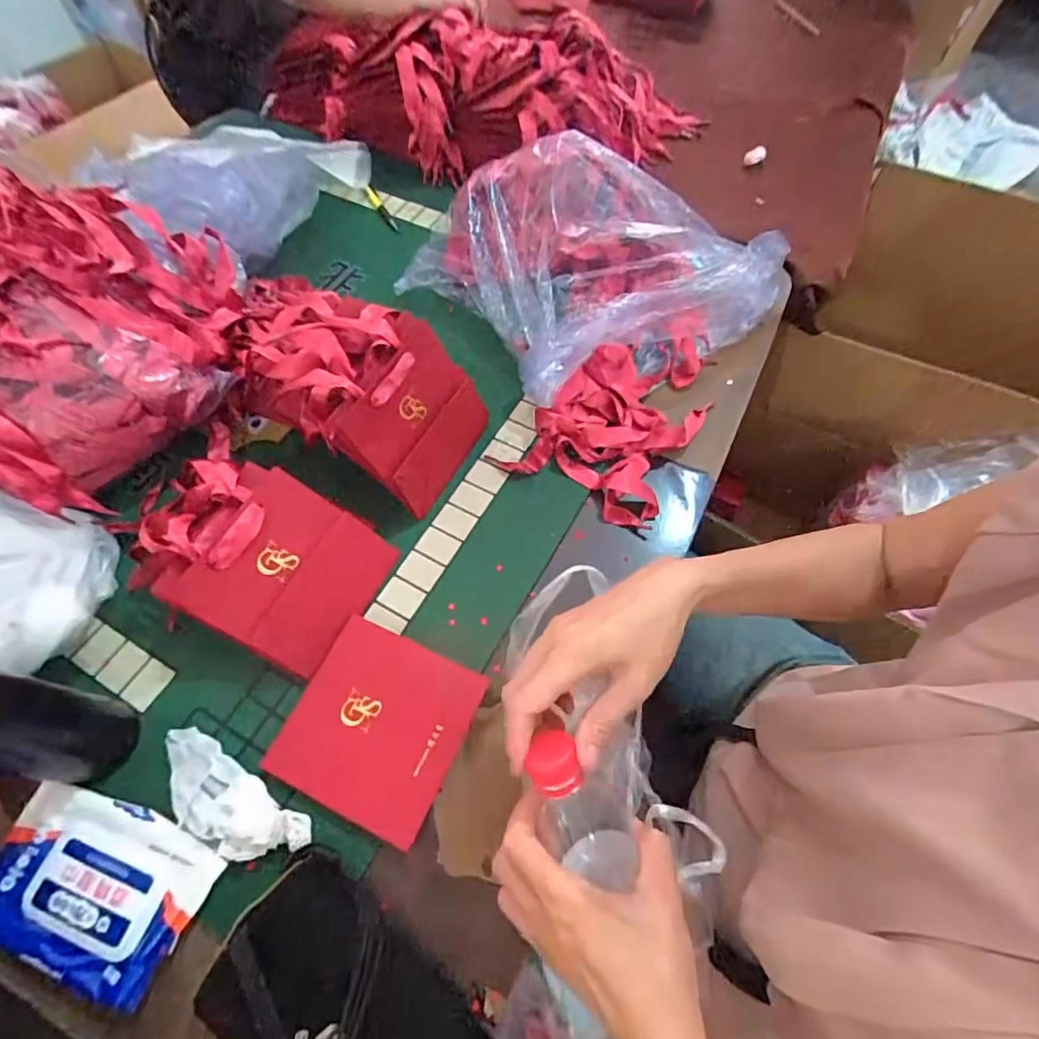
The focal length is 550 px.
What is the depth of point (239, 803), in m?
0.409
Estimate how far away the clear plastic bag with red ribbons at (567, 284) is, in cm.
63.2
